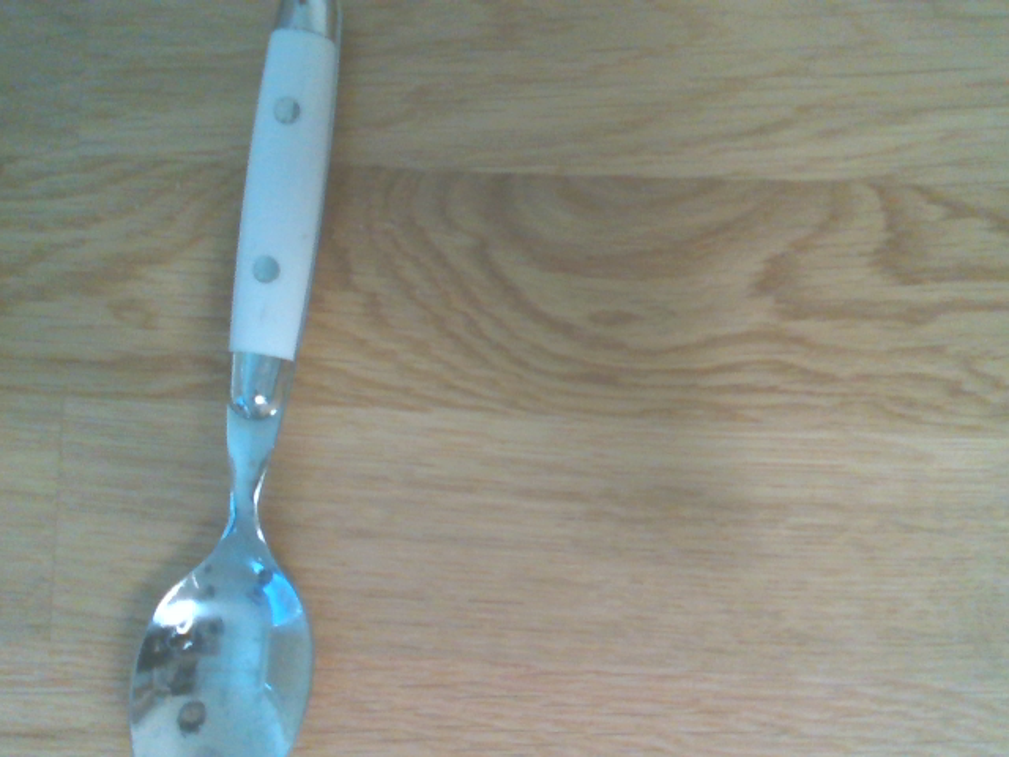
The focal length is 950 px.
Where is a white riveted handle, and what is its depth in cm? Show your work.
Location: (292, 133)
Opposite edges: (262, 354), (306, 32)
Apparent span = sqrt((306 - 262)^2 + (354 - 32)^2) = 325 px
Actual span: about 6.5 cm
Distance from the camera = focal length * actual span / apparent span = 950 * 6.5 / 325 = 19.0 cm
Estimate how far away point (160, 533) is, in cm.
20.2
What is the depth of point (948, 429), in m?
0.201
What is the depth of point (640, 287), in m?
0.203
